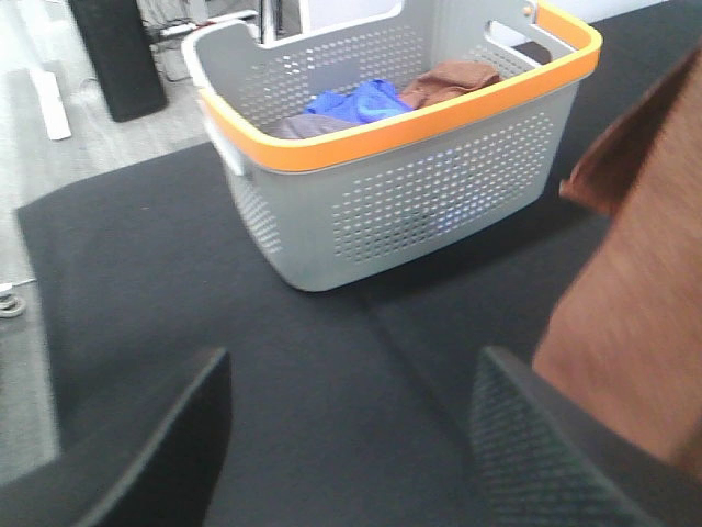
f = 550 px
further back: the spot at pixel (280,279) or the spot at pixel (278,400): spot at pixel (280,279)
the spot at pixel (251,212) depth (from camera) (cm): 51.6
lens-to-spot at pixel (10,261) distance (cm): 149.4
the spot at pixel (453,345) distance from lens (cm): 49.0
